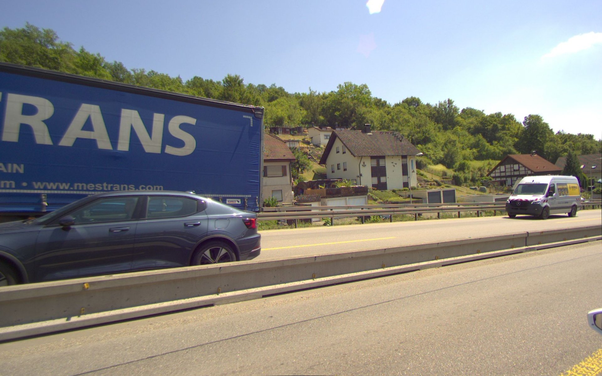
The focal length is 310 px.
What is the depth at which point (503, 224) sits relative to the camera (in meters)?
14.2

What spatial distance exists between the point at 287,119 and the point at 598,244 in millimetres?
9716

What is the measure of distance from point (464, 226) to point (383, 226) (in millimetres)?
3438

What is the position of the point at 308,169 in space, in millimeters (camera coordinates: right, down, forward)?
(1012, -3701, 58000)

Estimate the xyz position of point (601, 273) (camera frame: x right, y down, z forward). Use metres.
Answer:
(5.57, 1.50, 5.76)

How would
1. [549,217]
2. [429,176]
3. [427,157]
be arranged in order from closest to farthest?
[549,217] < [429,176] < [427,157]

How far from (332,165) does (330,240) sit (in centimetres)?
4676

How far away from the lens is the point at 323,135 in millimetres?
79145

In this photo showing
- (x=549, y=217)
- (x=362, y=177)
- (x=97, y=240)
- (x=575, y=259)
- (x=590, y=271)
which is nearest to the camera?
(x=97, y=240)

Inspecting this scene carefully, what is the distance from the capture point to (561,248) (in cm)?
830

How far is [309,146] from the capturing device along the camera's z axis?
76.6 m

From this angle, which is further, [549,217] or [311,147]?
[311,147]

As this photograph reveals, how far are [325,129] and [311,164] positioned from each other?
2876cm

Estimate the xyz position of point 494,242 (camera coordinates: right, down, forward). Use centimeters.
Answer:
(469, 123, 757)

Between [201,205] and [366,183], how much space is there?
45620 mm

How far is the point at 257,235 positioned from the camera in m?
5.26

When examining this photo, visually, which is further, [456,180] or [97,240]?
[456,180]

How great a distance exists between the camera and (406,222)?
48.5 feet

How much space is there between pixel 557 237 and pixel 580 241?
94cm

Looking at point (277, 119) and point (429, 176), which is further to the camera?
point (429, 176)

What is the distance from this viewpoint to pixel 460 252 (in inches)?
271

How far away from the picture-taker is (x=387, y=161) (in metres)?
51.3

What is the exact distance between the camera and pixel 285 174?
30.4 feet
